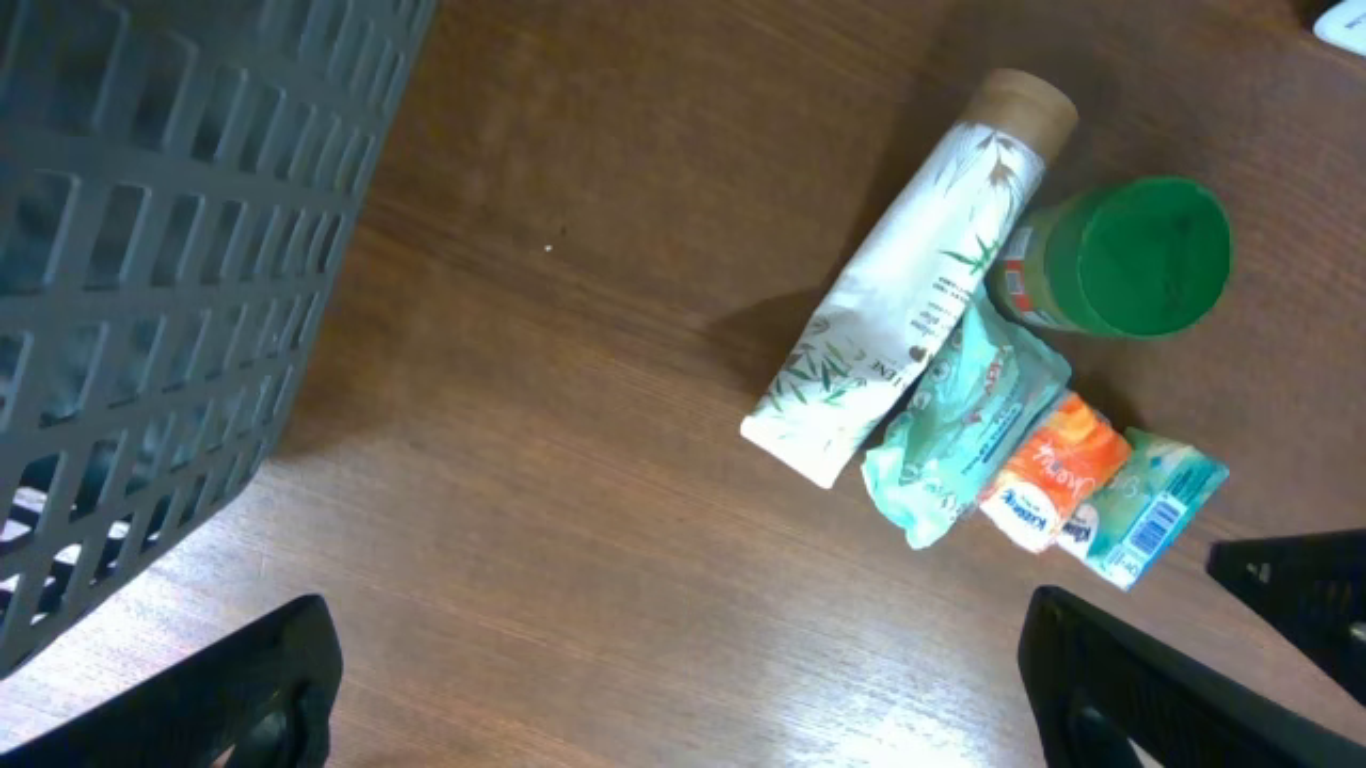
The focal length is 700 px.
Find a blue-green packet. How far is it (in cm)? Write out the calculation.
Location: (1121, 530)
Edges: (1100, 573), (1183, 443)
Span in pixels = √((1183 − 1100)² + (573 − 443)²) = 154 px
True span ≈ 7.4 cm
Distance = focal length × true span ÷ span in pixels = 700 × 7.4 ÷ 154 = 33.6 cm
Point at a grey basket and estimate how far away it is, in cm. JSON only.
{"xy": [197, 109], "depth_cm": 17.1}
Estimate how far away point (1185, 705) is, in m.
0.067
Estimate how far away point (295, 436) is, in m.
0.363
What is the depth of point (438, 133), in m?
0.343
